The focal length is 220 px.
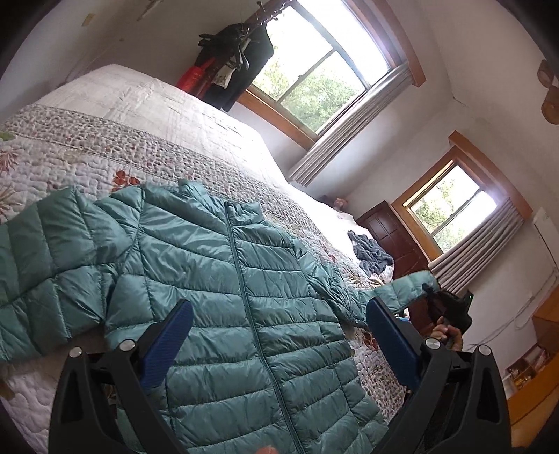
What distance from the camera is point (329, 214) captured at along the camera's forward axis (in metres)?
2.256

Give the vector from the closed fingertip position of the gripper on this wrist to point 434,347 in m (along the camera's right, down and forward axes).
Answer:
(0.063, 0.010, -0.070)

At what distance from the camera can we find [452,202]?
2.141 metres

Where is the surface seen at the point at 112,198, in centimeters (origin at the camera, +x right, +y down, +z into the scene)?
(-23.8, -5.5, 23.4)

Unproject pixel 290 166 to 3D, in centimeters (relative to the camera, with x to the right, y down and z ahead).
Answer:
(14.1, -86.3, 250.8)

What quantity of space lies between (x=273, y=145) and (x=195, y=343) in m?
2.312

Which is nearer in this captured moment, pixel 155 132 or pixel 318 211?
pixel 155 132

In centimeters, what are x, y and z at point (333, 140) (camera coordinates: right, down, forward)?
(61.9, -109.0, 220.3)

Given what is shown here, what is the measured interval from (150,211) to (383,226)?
286.8cm

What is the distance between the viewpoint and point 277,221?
589 mm

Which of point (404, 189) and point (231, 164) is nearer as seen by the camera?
point (231, 164)

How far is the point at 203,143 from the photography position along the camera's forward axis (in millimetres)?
601

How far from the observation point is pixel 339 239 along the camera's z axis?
6.473 ft

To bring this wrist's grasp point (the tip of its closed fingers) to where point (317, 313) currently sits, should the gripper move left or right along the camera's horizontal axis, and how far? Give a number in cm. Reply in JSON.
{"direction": "right", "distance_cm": 7.7}

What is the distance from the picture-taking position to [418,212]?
2.512 meters

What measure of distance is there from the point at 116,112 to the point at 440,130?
11.932ft

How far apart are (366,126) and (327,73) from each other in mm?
834

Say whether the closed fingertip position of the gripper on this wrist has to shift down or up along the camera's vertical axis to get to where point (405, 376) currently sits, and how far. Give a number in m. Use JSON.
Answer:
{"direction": "down", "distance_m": 0.025}

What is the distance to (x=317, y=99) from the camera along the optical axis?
6.682ft

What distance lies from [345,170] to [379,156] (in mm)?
617

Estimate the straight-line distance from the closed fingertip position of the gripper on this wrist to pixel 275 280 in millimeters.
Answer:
262

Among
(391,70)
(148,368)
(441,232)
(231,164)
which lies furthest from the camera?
(441,232)

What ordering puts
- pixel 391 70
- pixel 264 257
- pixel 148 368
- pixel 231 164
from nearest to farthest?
pixel 148 368 < pixel 264 257 < pixel 231 164 < pixel 391 70

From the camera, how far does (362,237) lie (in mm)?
2266

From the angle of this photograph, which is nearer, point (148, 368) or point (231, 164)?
point (148, 368)

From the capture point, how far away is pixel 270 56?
125.0 centimetres

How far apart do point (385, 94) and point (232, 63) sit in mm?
1731
